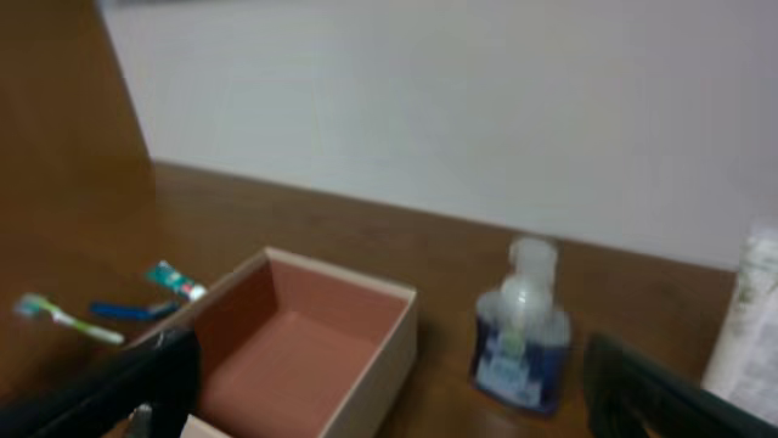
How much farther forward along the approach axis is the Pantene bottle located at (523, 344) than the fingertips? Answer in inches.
Approximately 7.1 inches

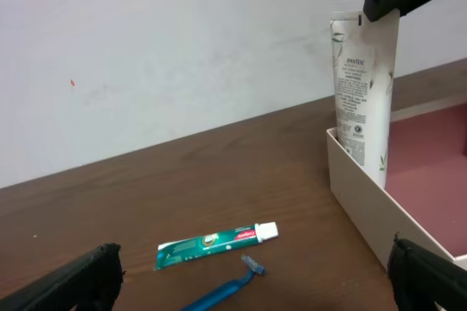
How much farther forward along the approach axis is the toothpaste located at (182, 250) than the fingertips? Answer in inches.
Approximately 6.7 inches

